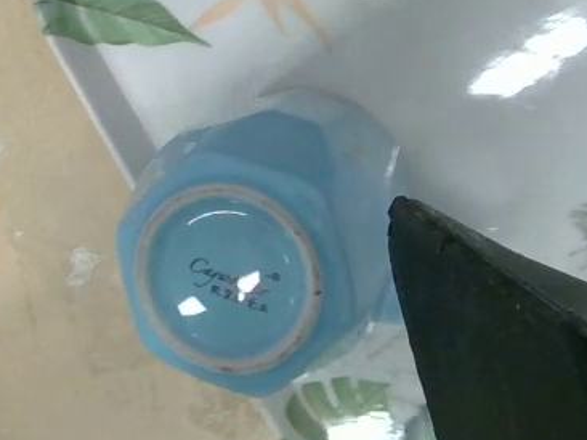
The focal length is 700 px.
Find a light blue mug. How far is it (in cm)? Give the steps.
Position in the image: (250, 233)
Opposite edges: (219, 125), (320, 363)
Span in pixels = sqrt((320 - 219)^2 + (363 - 125)^2) = 259 px
Physical span ≈ 6.3 cm
Depth = focal length * physical span / span in pixels = 700 * 6.3 / 259 = 17.0 cm
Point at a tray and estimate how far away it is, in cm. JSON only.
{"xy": [581, 87], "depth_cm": 23.8}
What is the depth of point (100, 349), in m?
0.310
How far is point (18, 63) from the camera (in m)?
0.310
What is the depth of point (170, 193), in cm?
17.1
